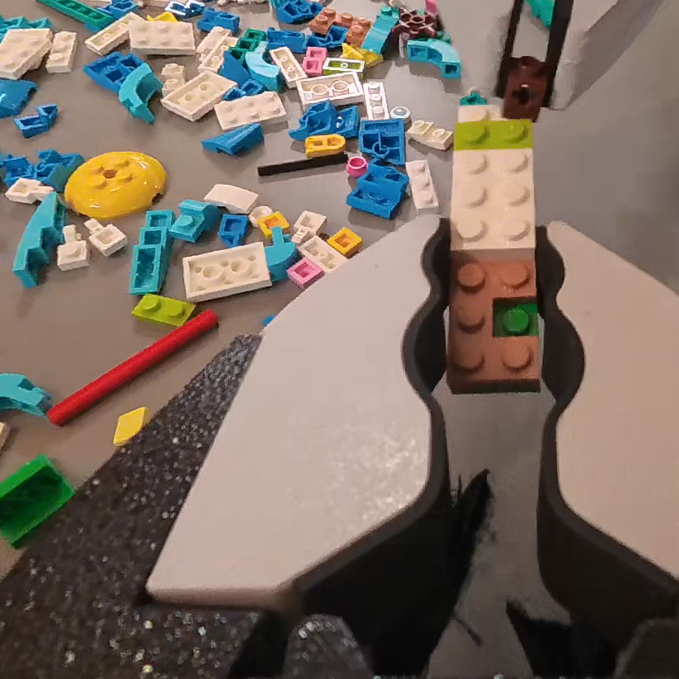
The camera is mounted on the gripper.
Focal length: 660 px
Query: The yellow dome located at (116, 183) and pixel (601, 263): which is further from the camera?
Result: The yellow dome located at (116, 183)
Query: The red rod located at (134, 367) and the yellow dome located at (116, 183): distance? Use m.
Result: 0.073 m
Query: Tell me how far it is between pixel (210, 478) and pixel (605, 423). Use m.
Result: 0.046 m
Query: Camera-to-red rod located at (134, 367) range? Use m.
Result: 0.198 m
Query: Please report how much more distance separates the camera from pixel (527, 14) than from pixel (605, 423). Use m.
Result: 0.213 m
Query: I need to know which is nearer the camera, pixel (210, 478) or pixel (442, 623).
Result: Pixel (210, 478)
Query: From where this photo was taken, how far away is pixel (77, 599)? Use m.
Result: 0.072 m
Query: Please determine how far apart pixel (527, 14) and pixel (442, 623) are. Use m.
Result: 0.265 m
